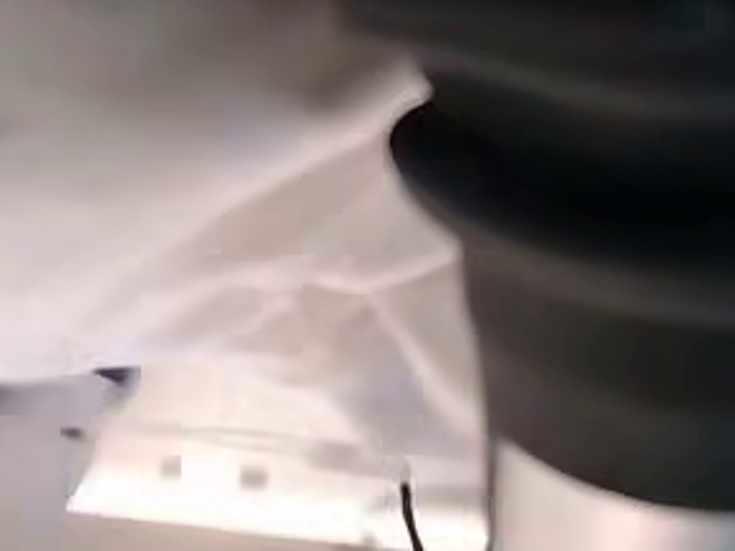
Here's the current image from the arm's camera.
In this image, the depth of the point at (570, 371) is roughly 7.1 cm.
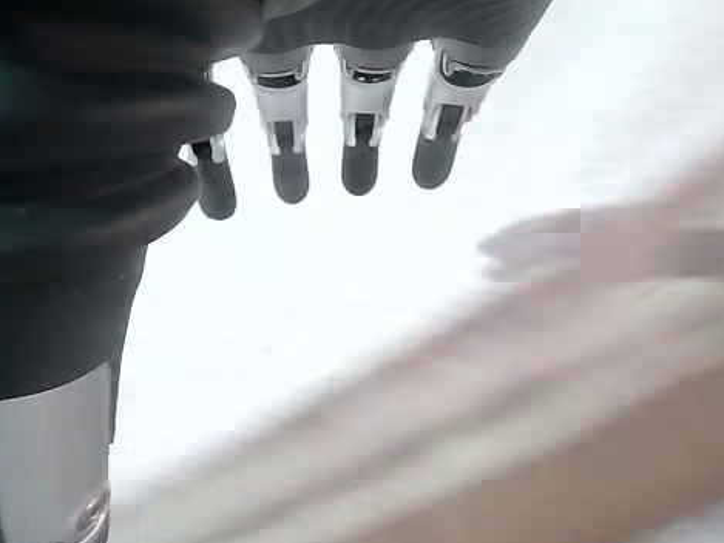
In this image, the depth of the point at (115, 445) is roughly 24.1 cm.
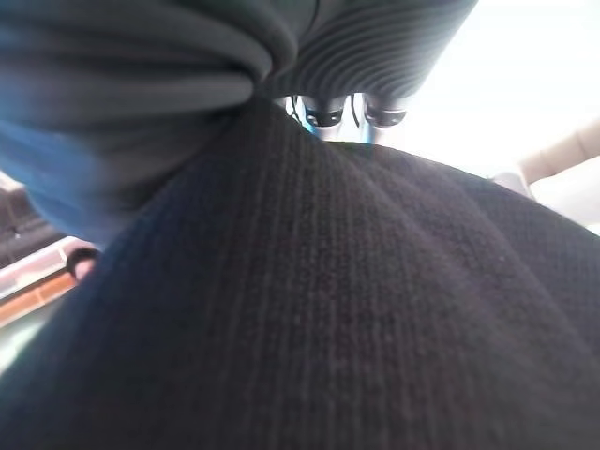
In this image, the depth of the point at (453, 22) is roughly 7.1 cm.
